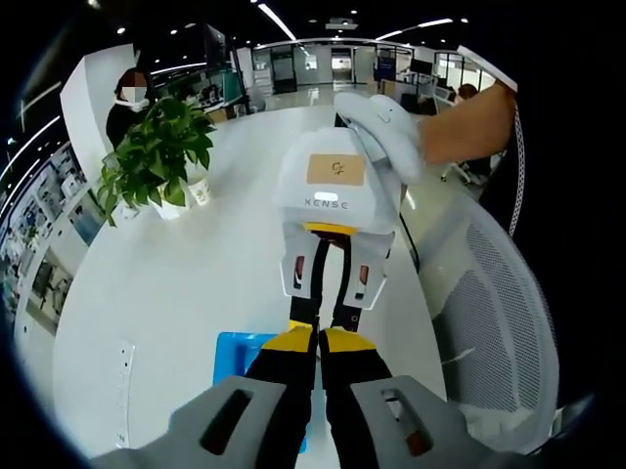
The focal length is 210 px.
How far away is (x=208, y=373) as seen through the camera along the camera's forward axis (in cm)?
24.3

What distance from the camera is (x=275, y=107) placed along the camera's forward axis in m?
3.517

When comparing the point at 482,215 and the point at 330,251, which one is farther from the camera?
the point at 330,251

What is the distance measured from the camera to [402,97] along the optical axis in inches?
145.31

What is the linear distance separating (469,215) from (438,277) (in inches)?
5.07

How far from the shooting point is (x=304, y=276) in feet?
0.527

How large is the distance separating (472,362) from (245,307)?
391 mm

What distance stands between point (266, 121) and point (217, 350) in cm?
127.0

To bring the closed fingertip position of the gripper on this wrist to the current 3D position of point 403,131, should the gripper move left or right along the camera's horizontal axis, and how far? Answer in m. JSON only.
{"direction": "right", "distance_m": 0.036}

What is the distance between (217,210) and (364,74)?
6.000 meters

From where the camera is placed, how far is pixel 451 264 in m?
0.313

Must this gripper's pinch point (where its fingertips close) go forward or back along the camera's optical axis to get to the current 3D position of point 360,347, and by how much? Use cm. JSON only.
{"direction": "back", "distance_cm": 3.3}

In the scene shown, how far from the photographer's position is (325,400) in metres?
0.219

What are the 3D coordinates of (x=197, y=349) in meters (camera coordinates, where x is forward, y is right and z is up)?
(0.270, -0.205, -0.196)

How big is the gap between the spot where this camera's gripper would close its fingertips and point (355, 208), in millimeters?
76

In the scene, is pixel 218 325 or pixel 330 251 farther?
pixel 330 251

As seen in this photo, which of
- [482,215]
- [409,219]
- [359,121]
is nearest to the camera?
[359,121]

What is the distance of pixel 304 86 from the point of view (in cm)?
479.6

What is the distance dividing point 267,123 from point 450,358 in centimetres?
132.0

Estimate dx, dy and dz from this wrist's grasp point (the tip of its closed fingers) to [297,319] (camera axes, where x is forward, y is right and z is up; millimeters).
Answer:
(45, -20, -12)

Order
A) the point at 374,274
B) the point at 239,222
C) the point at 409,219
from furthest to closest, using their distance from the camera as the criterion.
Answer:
the point at 409,219 → the point at 239,222 → the point at 374,274

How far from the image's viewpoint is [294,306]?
0.163m

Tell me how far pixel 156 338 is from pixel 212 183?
526mm

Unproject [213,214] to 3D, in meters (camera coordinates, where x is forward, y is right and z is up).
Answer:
(0.511, -0.281, 0.056)

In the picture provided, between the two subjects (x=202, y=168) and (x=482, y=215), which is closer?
(x=482, y=215)

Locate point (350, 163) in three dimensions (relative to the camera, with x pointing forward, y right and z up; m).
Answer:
(0.088, 0.015, 0.032)

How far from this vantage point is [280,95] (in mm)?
4518
